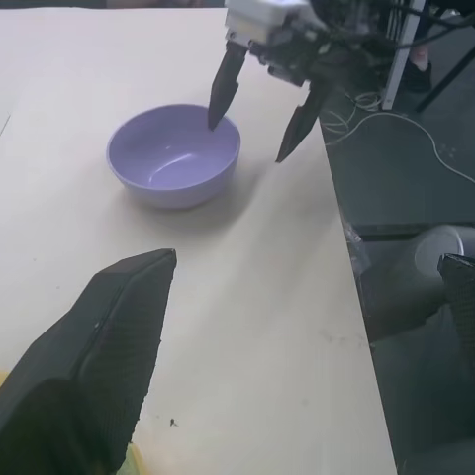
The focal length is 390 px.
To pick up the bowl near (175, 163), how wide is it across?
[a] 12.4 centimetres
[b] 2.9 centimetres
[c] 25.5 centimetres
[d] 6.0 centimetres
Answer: a
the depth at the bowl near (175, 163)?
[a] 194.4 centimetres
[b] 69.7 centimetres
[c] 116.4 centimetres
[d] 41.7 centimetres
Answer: d
